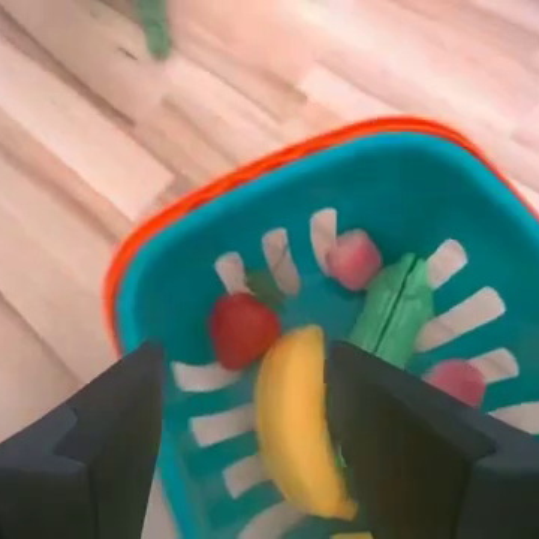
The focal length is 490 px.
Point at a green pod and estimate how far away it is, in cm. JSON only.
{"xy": [397, 307], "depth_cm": 24.1}
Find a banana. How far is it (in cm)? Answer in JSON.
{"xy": [297, 451], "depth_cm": 22.6}
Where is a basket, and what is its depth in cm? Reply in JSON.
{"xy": [391, 177], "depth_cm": 21.2}
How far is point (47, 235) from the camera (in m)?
0.327
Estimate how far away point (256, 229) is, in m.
0.236
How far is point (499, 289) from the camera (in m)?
0.203
